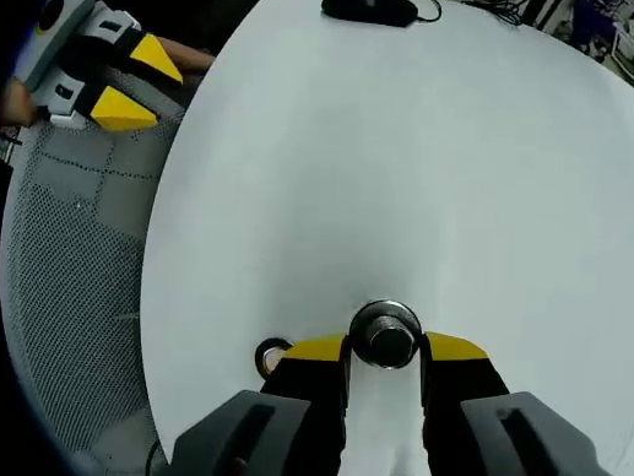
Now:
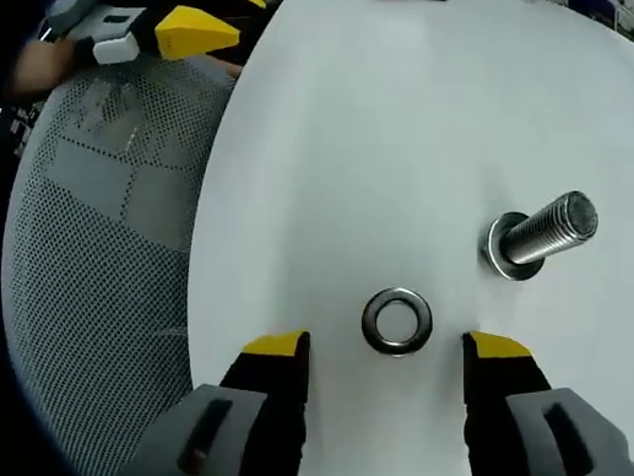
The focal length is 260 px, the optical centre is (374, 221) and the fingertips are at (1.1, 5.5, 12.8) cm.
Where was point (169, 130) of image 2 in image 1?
[131, 146]
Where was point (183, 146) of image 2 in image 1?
[144, 158]
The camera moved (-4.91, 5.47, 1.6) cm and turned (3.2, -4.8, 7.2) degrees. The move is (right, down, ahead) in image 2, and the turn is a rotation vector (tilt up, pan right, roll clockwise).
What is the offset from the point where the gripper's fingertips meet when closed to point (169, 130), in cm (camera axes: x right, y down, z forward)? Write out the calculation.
Same point in image 1: (131, 146)
Lens distortion: too large to triangulate
Depth by eye ≈ 15.0 cm
Right of the camera ≈ -16.5 cm
Down from the camera ≈ -7.3 cm
From the fingertips = (right, down, depth) - fingertips = (-16.5, -7.3, 15.0) - (1.1, 5.5, 12.8) = (-17.6, -12.8, 2.2) cm
Between the fingers? no
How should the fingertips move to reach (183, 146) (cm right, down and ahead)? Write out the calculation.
Same point in image 1: (144, 158)
Lens distortion: too large to triangulate
Depth by eye ≈ 16.3 cm
Right of the camera ≈ -15.7 cm
Down from the camera ≈ -6.2 cm
From the fingertips = (right, down, depth) - fingertips = (-15.7, -6.2, 16.3) - (1.1, 5.5, 12.8) = (-16.8, -11.7, 3.5) cm
Between the fingers? no
